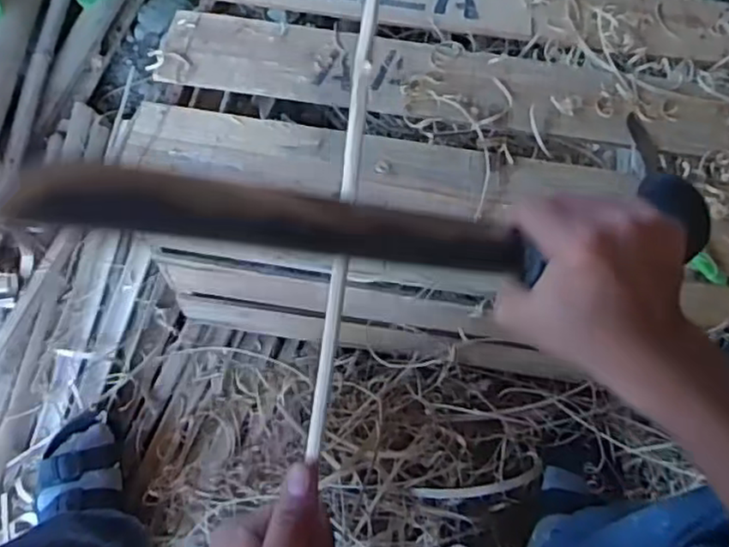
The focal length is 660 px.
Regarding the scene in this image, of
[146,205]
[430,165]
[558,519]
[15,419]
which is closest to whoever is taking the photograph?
[146,205]

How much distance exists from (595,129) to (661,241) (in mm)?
320

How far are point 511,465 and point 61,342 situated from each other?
60.1 centimetres

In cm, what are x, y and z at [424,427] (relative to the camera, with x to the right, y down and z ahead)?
(7.1, 18.4, 81.7)

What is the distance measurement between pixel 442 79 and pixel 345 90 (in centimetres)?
9.8

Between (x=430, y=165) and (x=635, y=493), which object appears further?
(x=635, y=493)

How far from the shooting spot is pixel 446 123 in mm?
623

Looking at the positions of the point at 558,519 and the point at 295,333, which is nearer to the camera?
the point at 558,519

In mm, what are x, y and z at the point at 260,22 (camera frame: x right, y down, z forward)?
(-109, -261, 667)

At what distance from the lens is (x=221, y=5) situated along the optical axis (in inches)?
27.08

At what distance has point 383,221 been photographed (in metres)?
0.337

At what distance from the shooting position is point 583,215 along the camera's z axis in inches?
13.41

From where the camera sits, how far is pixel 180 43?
65.5cm

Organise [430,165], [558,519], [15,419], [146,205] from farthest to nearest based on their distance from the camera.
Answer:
[15,419] > [558,519] > [430,165] > [146,205]

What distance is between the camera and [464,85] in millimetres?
644

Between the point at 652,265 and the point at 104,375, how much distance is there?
2.435 ft

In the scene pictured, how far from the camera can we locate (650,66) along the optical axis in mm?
653

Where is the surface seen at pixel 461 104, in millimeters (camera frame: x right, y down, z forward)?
(94, -165, 633)

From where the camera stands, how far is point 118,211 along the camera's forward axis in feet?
1.025

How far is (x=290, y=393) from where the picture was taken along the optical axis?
2.846ft

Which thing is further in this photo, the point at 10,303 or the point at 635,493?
the point at 10,303

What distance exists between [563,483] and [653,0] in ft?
1.794

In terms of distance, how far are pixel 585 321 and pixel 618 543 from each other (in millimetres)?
335
